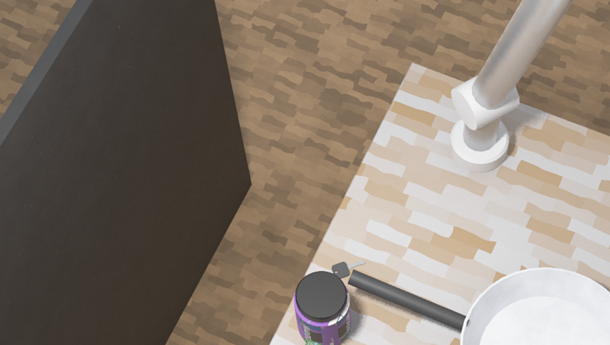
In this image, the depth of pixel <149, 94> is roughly 7 feet.
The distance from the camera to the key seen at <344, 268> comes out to 6 feet.
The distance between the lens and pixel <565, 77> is 10 feet.
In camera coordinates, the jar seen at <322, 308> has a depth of 6 feet.
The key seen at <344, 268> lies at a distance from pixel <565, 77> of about 4 feet.
